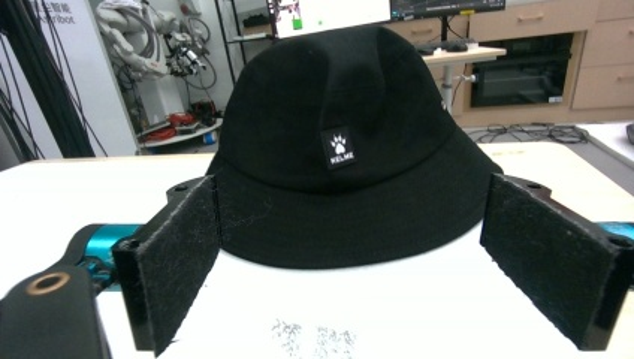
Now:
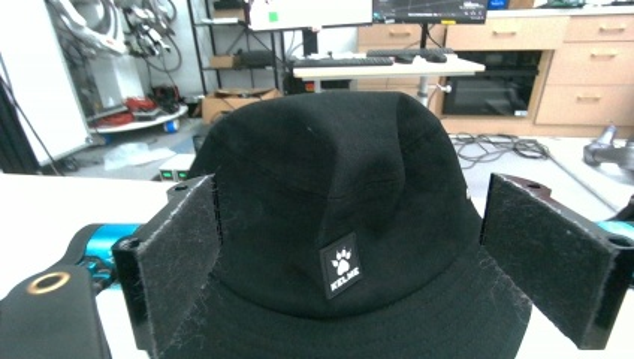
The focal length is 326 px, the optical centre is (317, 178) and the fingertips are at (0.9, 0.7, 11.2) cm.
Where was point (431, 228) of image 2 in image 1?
[412, 128]
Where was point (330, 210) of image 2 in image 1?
[326, 102]
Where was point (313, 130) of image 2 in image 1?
[313, 52]
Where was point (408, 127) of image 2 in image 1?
[388, 53]
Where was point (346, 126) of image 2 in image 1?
[336, 46]
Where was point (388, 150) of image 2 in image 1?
[368, 62]
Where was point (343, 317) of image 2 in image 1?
[344, 192]
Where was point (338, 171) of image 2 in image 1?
[331, 74]
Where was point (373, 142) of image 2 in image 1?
[356, 56]
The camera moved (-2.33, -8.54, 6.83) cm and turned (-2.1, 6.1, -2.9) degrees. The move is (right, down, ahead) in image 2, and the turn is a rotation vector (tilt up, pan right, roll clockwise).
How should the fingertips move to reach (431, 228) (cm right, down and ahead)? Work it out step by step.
Match in image 1: (412, 128)
Lens distortion: small
Corrected for the turn = (412, 128) rotated by (2.1, -6.1, 2.9) degrees = (378, 121)
Parallax in y = 121 - 228 = -107 px
Pixels from centre = 121 - 178 = -57 px
Depth = (focal length * move down - pixels from centre * move ahead) / parallax = (326 * (-8.54) - (-57) * 6.83) / (-107) = (-2784.04 - (-389.31)) / (-107) = -2394.73 / (-107) = 22.4 cm
Right of the camera = (x - centre x) * depth / focal length = (431 - 317) * 22.4 / 326 = 7.8 cm
Down from the camera = (y - centre y) * depth / focal length = (228 - 178) * 22.4 / 326 = 3.4 cm
From the fingertips = (right, down, depth) - fingertips = (7.8, 3.4, 22.4) - (0.9, 0.7, 11.2) = (6.9, 2.7, 11.2) cm
If I closed now, would that point be between the fingertips? no
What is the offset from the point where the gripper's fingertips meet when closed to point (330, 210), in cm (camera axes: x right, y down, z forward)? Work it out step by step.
Match in image 1: (326, 102)
Lens distortion: small
Corrected for the turn = (326, 102) rotated by (2.1, -6.1, 2.9) degrees = (295, 89)
Parallax in y = 89 - 210 = -121 px
Pixels from centre = 89 - 178 = -89 px
Depth = (focal length * move down - pixels from centre * move ahead) / parallax = (326 * (-8.54) - (-89) * 6.83) / (-121) = (-2784.04 - (-607.87)) / (-121) = -2176.17 / (-121) = 18.0 cm
Right of the camera = (x - centre x) * depth / focal length = (330 - 317) * 18.0 / 326 = 0.7 cm
Down from the camera = (y - centre y) * depth / focal length = (210 - 178) * 18.0 / 326 = 1.8 cm
From the fingertips = (right, down, depth) - fingertips = (0.7, 1.8, 18.0) - (0.9, 0.7, 11.2) = (-0.2, 1.1, 6.8) cm
If I closed now, would that point be between the fingertips? no
